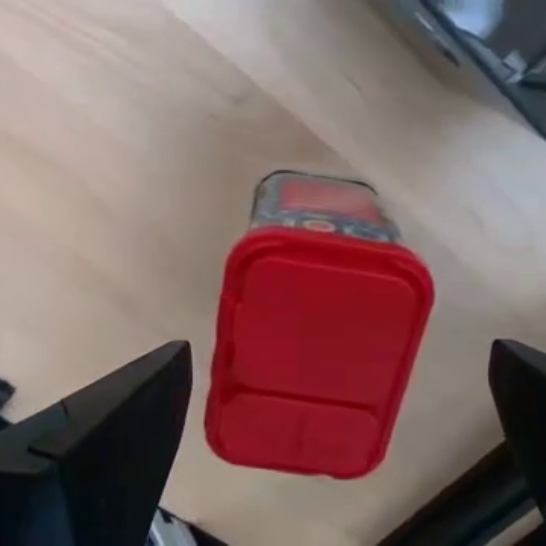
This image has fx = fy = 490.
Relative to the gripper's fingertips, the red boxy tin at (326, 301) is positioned 4 millimeters to the left, 12 millimeters up and 5 millimeters forward.
